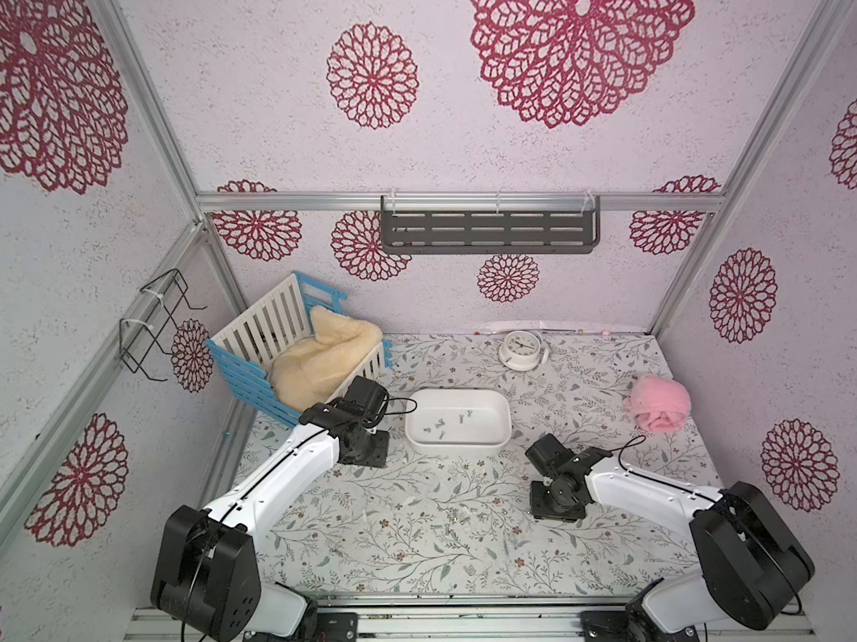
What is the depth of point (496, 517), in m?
0.90
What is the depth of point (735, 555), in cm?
43.8
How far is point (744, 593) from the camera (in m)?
0.44
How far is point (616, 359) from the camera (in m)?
1.18
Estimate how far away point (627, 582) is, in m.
0.81
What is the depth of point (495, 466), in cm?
97.5
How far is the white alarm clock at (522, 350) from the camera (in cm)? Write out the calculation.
Opposite edges: (497, 350), (547, 350)
Actual size ≈ 13.7 cm
Size in pixels = 547 − 497 = 50 px
Focal length ≈ 420 px
Depth = focal length × actual size ÷ size in pixels = 420 × 13.7 ÷ 50 = 115.1 cm
